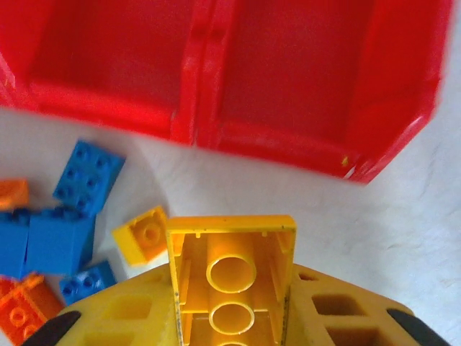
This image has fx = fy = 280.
I'd like to know the width of the blue brick at <88, 176>.
around 3.4 centimeters
depth of the small yellow brick at <144, 234>
around 20.2 centimeters
